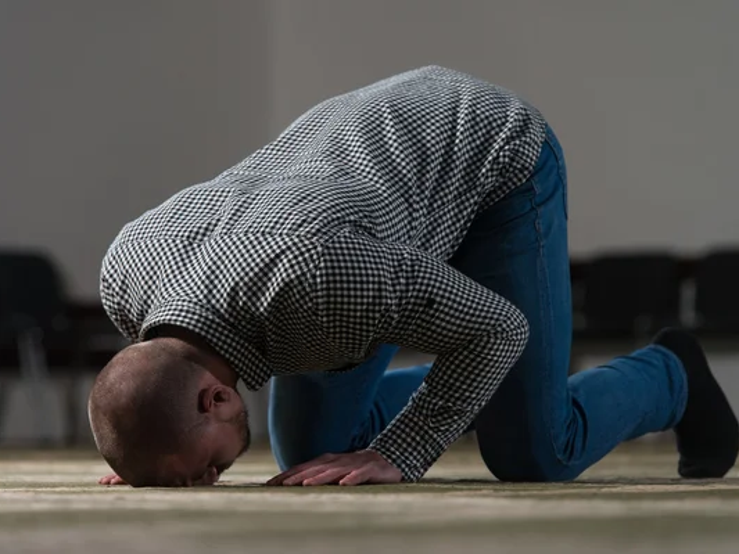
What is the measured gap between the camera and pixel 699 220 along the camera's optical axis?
34.4ft

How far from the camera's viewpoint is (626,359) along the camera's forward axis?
12.0 feet

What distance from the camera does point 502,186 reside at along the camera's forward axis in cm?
329

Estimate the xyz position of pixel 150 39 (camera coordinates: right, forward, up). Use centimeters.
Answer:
(-121, 1150, 131)

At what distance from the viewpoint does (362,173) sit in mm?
2977

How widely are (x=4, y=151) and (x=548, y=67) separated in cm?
290

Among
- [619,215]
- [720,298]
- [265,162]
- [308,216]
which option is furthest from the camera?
[619,215]

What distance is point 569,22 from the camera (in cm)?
1082

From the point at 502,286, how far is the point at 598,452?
1.23 ft

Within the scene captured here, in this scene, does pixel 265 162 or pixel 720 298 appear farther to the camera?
pixel 720 298

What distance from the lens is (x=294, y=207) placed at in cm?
272

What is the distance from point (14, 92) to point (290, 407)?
7808mm

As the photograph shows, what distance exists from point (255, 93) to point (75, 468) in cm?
708

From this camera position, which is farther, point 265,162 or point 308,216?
point 265,162

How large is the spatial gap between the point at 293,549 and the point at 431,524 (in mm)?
286

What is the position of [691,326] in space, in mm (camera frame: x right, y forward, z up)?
(1396, 9048, -214)

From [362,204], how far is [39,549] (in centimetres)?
126

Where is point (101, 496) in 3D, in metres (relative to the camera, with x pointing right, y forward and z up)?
(-0.33, 2.58, -0.27)

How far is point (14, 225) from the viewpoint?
36.1 feet

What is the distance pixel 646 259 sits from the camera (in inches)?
371

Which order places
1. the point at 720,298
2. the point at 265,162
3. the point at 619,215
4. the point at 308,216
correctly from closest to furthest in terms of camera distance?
the point at 308,216, the point at 265,162, the point at 720,298, the point at 619,215

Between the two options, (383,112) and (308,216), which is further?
(383,112)

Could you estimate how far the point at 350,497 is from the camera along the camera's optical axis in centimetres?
241
